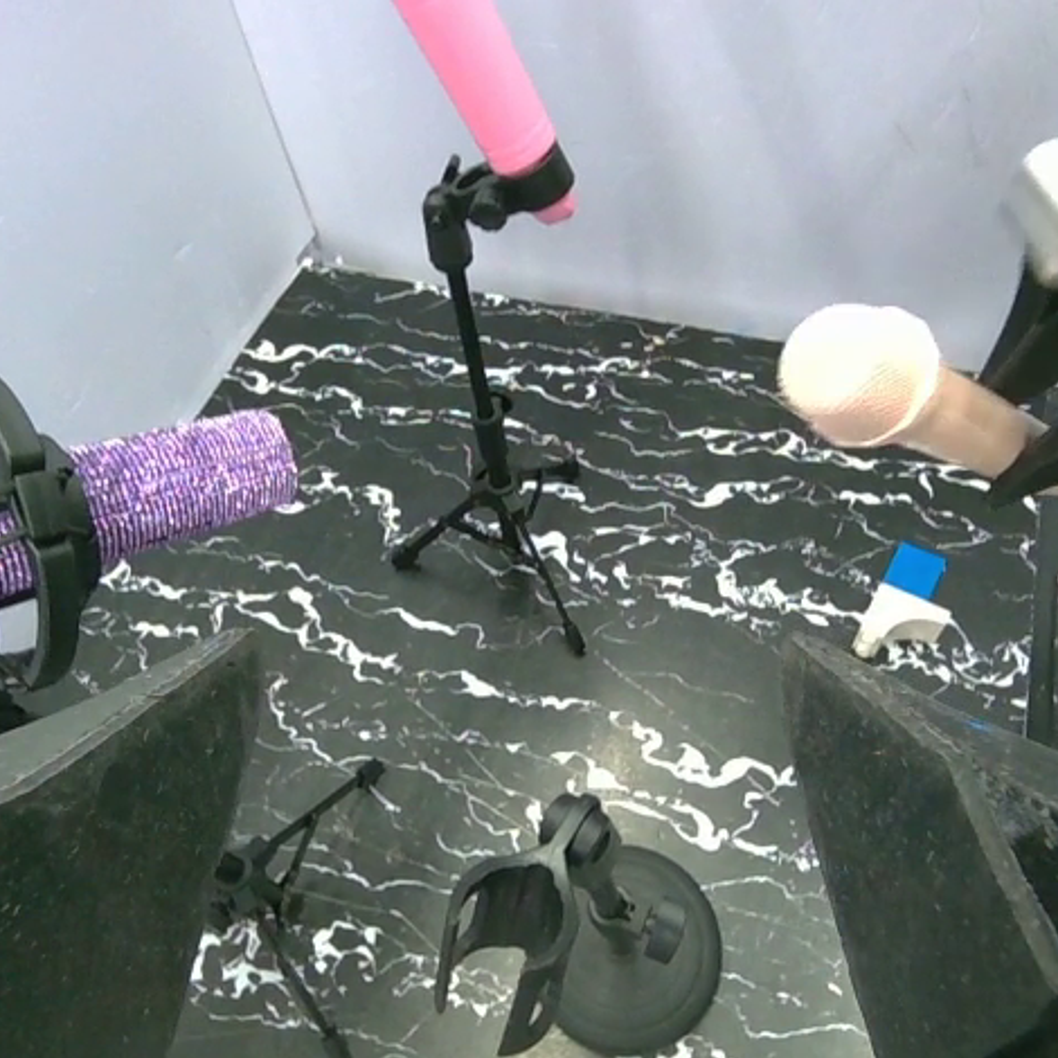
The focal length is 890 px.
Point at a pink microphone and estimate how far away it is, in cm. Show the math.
Position in the image: (464, 39)
Endpoints: (449, 94), (515, 55)
Span in the image = sqrt((515 - 449)**2 + (94 - 55)**2) = 77 px
Actual span ~ 3.1 cm
Distance = focal length * actual span / span in the image = 890 * 3.1 / 77 = 35.8 cm
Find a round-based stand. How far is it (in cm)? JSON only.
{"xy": [629, 1002], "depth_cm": 50.6}
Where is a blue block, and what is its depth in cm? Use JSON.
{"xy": [915, 572], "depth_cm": 60.2}
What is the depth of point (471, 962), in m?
0.528
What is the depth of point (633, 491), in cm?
70.4
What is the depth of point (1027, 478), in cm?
38.0
